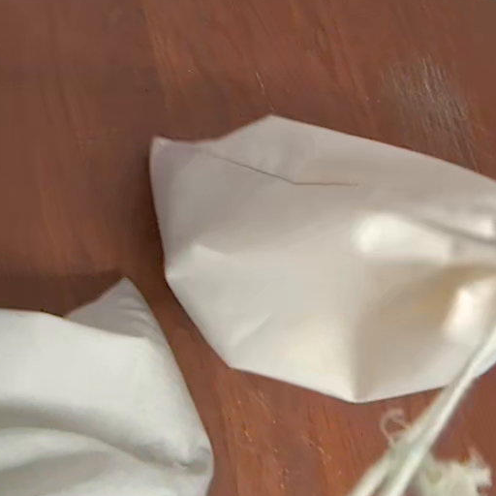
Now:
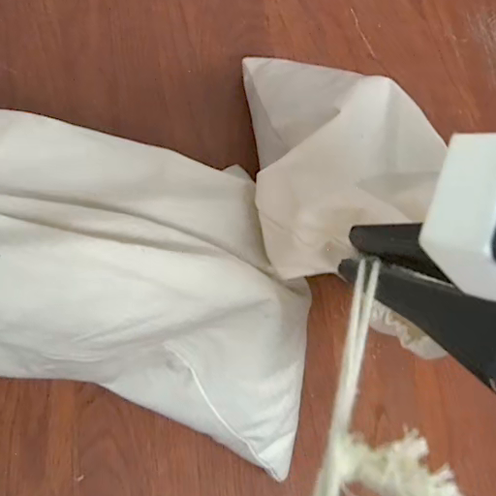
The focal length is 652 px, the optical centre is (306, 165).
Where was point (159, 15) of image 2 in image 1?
[33, 98]
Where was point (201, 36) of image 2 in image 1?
[85, 121]
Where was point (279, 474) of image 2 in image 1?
out of view
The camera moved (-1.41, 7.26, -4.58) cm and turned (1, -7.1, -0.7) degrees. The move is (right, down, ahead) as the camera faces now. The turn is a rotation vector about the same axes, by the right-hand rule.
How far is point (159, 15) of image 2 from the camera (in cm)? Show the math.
Same point in image 1: (33, 98)
Lens distortion: small, but non-square pixels can throw off triangulation
Depth by eye ≈ 50.8 cm
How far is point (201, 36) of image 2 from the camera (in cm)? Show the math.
Same point in image 1: (85, 121)
Lens distortion: small, but non-square pixels can throw off triangulation
Depth by eye ≈ 51.7 cm
